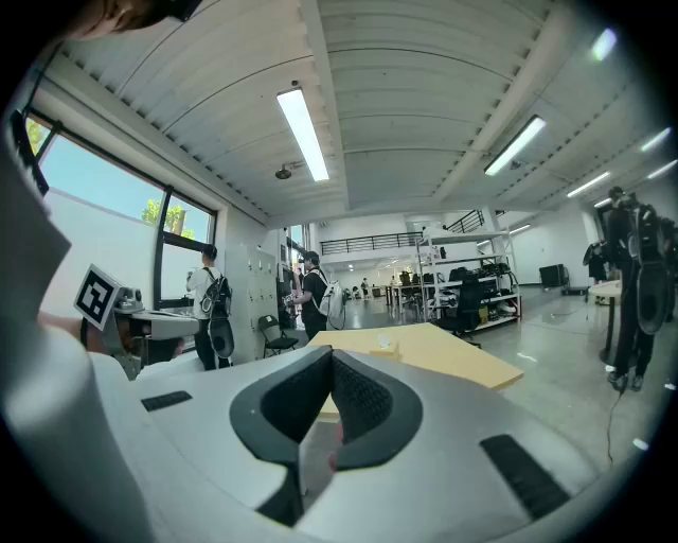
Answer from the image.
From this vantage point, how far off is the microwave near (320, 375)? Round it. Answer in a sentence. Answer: This photo doesn't show any microwave.
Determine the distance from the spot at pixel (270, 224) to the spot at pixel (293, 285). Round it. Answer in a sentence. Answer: The distance from the spot at pixel (270, 224) to the spot at pixel (293, 285) is 152 centimeters.
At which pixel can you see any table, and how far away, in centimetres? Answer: (456, 361), 60 centimeters
